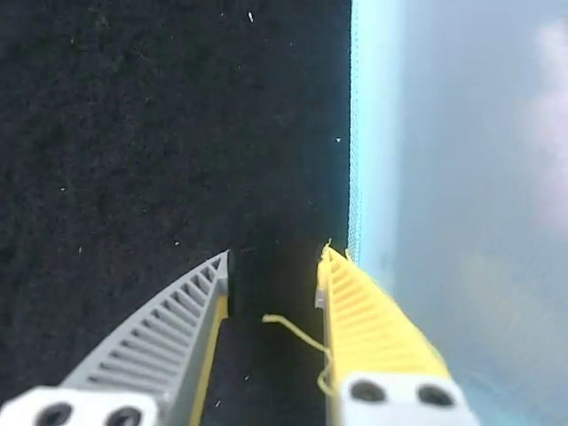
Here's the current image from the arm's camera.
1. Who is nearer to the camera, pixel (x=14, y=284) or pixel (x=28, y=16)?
pixel (x=14, y=284)
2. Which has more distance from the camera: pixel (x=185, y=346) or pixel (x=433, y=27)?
pixel (x=433, y=27)
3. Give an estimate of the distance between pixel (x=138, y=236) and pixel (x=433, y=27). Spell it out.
six inches
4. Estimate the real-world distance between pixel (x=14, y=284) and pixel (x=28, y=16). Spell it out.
five inches
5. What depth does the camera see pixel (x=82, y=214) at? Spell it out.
seven inches
